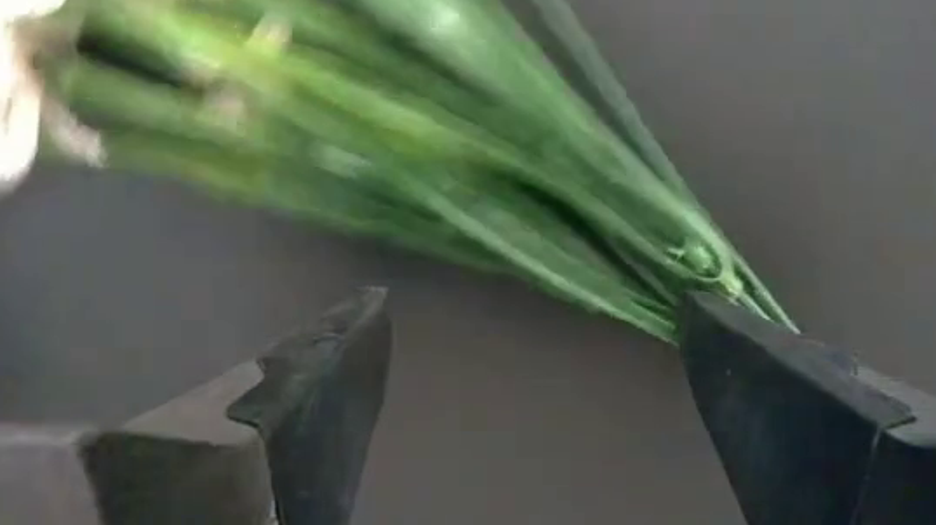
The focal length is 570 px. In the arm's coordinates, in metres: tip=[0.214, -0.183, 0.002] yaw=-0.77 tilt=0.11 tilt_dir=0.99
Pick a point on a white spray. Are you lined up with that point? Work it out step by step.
White spray: pixel (454, 131)
Going straight down, the gripper lands at: (539, 292)
Offset right in the image: about -0.016 m
Offset up in the image: about 0.036 m
Image right, in the arm's axes = (cos(yaw), sin(yaw)) = (cos(-0.77), sin(-0.77)) = (0.718, -0.696)
Image up, in the arm's axes = (-sin(yaw), cos(yaw)) = (0.696, 0.718)
Move = offset right * image right + offset up * image up = -0.016 * (0.718, -0.696) + 0.036 * (0.696, 0.718) = (0.014, 0.037) m
New position = tip + move = (0.214, -0.183) + (0.014, 0.037) = (0.228, -0.146) m
Length of the move = sqrt(0.014^2 + 0.037^2) = 0.040 m
Lined up (within 0.02 m)? 0.040 >= 0.02, so no
